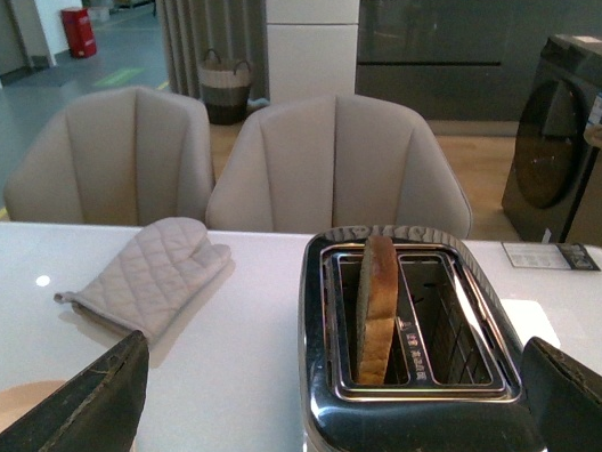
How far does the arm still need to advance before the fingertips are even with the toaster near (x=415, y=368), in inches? 6in
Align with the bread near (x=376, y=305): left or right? right
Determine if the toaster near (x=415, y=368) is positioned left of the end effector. no
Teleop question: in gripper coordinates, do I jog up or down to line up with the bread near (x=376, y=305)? down
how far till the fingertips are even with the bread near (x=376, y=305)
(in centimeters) 16cm
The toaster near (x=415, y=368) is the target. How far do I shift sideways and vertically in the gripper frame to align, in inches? 3in right and 6in down
